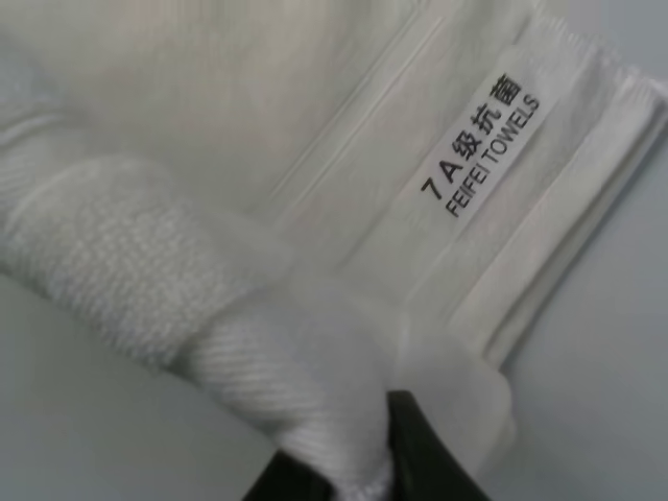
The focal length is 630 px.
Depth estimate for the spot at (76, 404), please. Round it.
Around 0.25 metres.
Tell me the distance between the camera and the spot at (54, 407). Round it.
Around 0.25 metres.
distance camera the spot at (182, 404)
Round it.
Around 0.25 metres.
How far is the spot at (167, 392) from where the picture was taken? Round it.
Around 0.25 metres.
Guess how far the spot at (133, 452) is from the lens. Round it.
Around 0.25 metres.
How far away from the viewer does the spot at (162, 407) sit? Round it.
Around 0.25 metres.
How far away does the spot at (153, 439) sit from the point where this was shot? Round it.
Around 0.25 metres.
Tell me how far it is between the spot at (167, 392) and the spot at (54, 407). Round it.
Around 0.04 metres.
